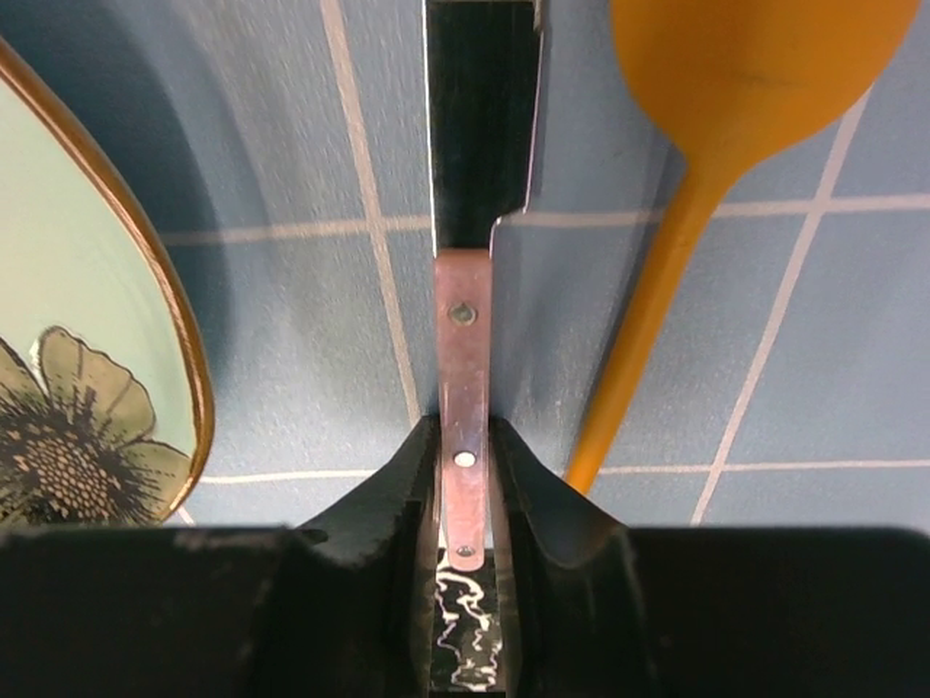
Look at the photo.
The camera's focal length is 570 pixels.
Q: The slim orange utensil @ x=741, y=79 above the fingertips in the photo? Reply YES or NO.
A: YES.
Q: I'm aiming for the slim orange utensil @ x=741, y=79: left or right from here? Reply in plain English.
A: With respect to the fingers, the slim orange utensil @ x=741, y=79 is located on the right.
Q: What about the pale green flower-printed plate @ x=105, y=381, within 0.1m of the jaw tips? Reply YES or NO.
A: YES
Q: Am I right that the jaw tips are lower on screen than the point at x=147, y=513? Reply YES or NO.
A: NO.
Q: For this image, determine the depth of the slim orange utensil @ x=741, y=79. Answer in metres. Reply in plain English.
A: The distance from the camera to the slim orange utensil @ x=741, y=79 is 0.078m.
